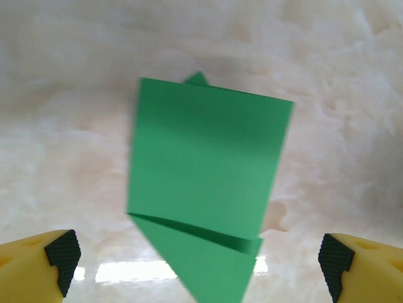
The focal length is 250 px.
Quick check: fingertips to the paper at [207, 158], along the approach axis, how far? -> It's 7.6 cm.
